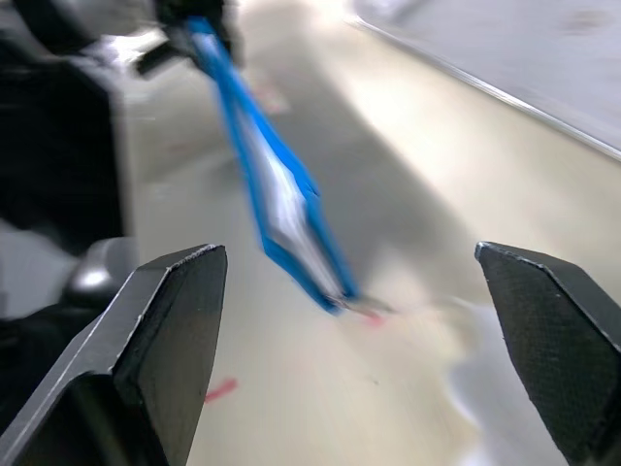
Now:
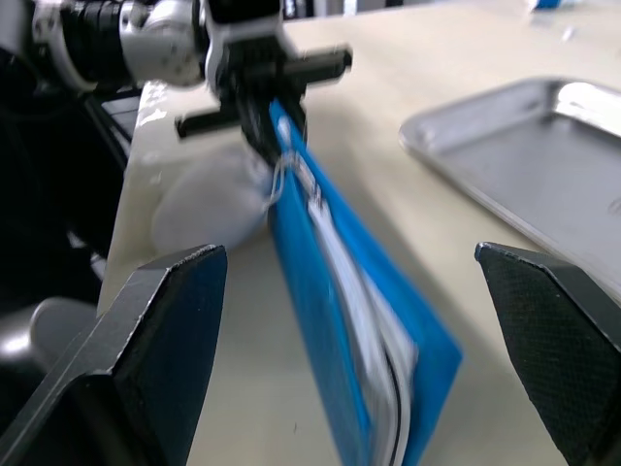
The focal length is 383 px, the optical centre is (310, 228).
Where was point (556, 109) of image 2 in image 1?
out of view
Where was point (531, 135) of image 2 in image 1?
out of view
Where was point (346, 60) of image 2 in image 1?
out of view
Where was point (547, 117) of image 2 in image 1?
out of view
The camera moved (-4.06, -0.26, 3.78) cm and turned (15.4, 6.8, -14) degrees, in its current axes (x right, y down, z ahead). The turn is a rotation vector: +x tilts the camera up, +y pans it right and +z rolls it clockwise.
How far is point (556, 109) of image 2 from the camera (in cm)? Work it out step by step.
Match in image 1: out of view, so can't triangulate
Depth by eye ~ 34.9 cm
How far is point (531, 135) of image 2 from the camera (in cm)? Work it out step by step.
Match in image 1: out of view, so can't triangulate
Depth by eye ~ 32.5 cm
